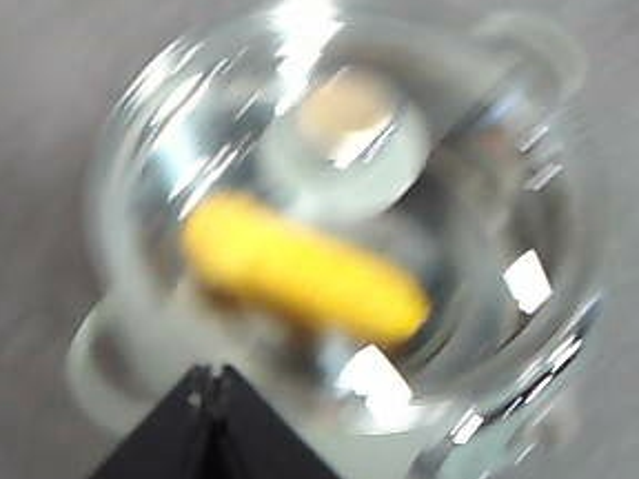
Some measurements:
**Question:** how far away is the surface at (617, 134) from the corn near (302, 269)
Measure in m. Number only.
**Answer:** 0.261

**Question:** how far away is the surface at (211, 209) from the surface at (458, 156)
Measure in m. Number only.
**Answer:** 0.141

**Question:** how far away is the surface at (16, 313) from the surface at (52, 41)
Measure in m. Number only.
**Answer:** 0.214

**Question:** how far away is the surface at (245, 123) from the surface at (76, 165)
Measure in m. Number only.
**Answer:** 0.156

